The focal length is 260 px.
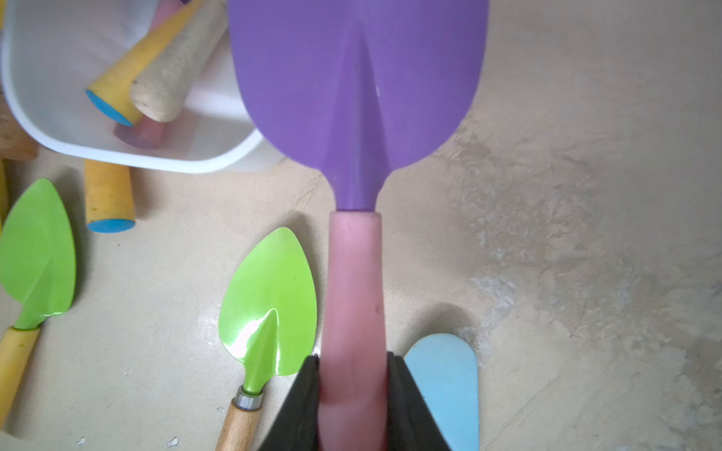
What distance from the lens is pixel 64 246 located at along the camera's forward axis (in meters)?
0.195

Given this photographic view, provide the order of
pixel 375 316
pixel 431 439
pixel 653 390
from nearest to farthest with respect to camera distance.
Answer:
pixel 431 439
pixel 375 316
pixel 653 390

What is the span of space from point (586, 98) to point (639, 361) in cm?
16.9

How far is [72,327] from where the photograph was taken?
0.208 metres

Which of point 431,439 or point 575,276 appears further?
point 575,276

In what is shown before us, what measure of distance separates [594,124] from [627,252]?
84mm

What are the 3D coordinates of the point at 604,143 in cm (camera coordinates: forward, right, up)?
(18.4, 16.6, 5.2)

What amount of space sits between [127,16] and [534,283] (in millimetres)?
345

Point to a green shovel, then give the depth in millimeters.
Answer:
(268, 304), 192 millimeters

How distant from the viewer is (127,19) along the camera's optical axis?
0.188 meters

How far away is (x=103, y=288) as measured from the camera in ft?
0.677

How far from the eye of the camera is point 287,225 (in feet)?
0.647

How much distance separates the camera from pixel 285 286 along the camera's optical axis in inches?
7.42

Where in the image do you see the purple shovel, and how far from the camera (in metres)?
(355, 95), 0.079 metres

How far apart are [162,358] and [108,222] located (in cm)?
10.6

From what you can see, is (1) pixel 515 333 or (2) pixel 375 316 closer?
(2) pixel 375 316

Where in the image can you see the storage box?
(155, 166)

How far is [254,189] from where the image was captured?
19.9cm

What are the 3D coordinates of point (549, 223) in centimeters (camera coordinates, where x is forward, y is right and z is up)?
(18.5, 13.0, 0.1)

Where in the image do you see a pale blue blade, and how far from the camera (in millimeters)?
(444, 388), 179 millimeters

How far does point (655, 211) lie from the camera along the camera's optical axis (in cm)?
18.1
